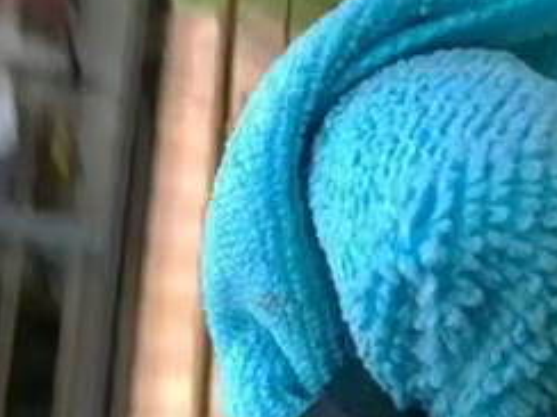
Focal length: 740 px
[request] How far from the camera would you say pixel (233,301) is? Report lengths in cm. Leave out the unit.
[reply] 9.9
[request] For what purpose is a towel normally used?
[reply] A towel is normally used for drying or wiping things.
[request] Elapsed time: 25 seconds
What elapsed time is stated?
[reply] 25 seconds
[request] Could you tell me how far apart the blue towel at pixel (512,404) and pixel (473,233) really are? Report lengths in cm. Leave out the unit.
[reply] 1.6
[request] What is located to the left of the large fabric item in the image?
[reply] Blurred wooden slats or planks are to the left of the fabric.
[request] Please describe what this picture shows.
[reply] The picture shows a close view of a bright blue, textured terry-like cloth in front of blurred wooden slats or planks.
